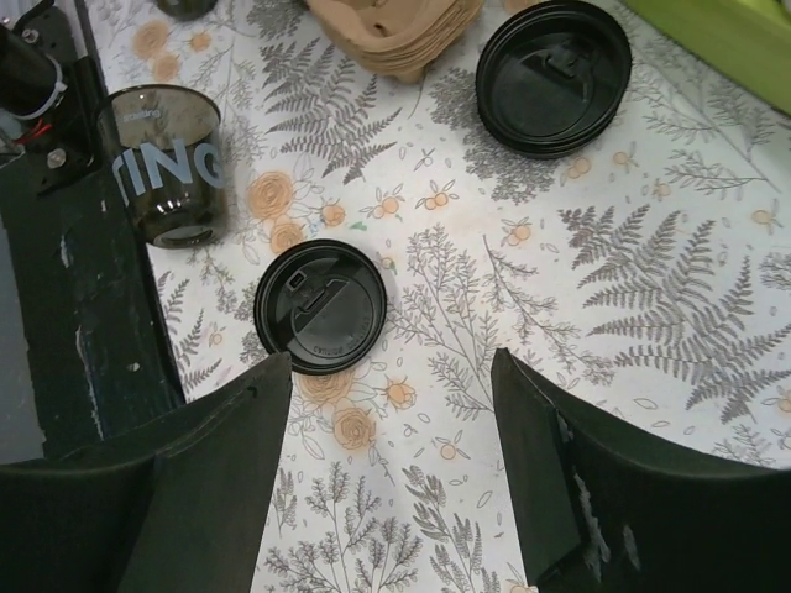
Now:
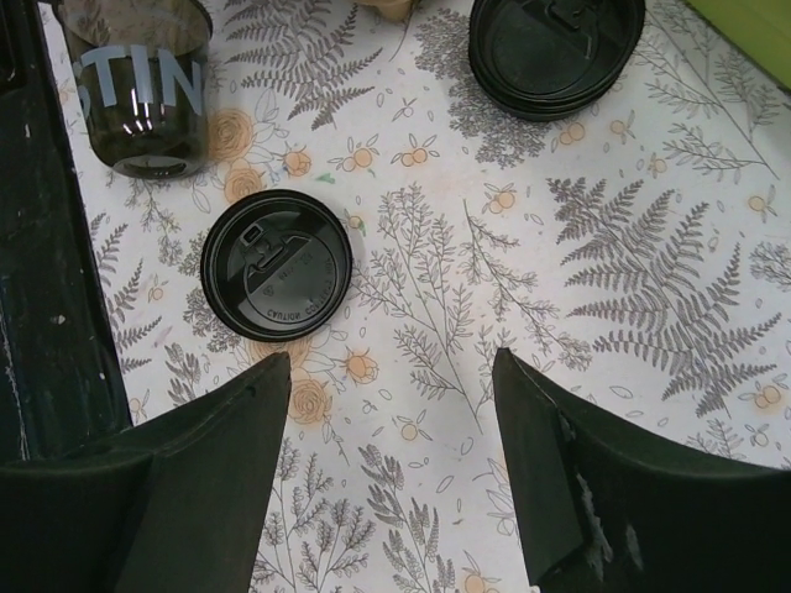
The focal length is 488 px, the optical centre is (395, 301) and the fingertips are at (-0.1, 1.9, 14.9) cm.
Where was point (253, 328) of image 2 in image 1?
[301, 363]
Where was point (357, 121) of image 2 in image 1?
[383, 173]
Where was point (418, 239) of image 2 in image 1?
[444, 274]
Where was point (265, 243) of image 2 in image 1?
[308, 288]
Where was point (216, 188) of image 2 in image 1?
[264, 242]
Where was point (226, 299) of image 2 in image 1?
[277, 339]
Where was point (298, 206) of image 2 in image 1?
[336, 253]
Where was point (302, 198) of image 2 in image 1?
[338, 245]
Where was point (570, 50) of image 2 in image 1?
[568, 95]
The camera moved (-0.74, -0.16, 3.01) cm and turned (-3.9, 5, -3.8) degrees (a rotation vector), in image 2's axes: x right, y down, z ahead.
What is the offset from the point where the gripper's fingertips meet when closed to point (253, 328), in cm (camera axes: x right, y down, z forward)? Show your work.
In image 1: (301, 363)
Lens distortion: small
With the camera's turn undone = (301, 363) rotated by (3.9, -5, 3.8) degrees = (254, 323)
Parallax in y = 323 - 328 = -5 px, too small to triangulate
Depth: about 29.2 cm
Right of the camera = (x - centre x) * depth / focal length = (253 - 395) * 29.2 / 488 = -8.5 cm
Down from the camera = (y - centre y) * depth / focal length = (328 - 301) * 29.2 / 488 = 1.6 cm
From the fingertips = (right, down, depth) - fingertips = (-8.5, 1.6, 29.2) - (-0.1, 1.9, 14.9) = (-8.4, -0.3, 14.3) cm
Between the fingers? no
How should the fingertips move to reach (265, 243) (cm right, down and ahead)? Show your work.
In image 1: (308, 288)
Lens distortion: small
With the camera's turn undone = (308, 288) rotated by (3.9, -5, 3.8) degrees = (265, 247)
Parallax in y = 247 - 243 = 4 px, too small to triangulate
Depth: about 30.5 cm
Right of the camera = (x - centre x) * depth / focal length = (265 - 395) * 30.5 / 488 = -8.1 cm
Down from the camera = (y - centre y) * depth / focal length = (243 - 301) * 30.5 / 488 = -3.6 cm
From the fingertips = (right, down, depth) - fingertips = (-8.1, -3.6, 30.5) - (-0.1, 1.9, 14.9) = (-8.0, -5.5, 15.6) cm
Between the fingers? no
